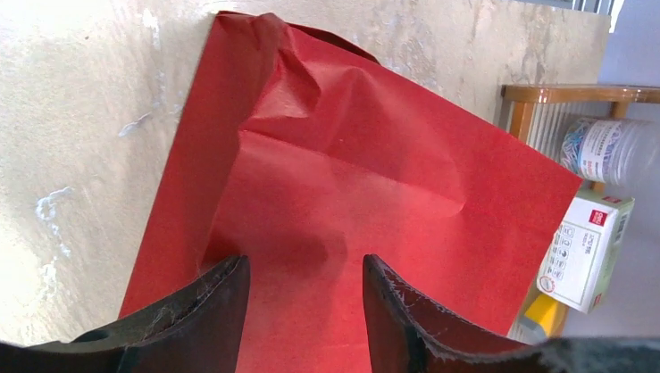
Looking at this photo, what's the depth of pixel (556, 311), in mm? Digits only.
416
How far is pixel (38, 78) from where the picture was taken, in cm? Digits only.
15.5
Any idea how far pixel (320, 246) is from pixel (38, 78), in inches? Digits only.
5.3
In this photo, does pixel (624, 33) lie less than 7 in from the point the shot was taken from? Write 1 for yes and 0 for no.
0
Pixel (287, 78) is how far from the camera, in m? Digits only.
0.142
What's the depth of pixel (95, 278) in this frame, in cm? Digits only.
18.7
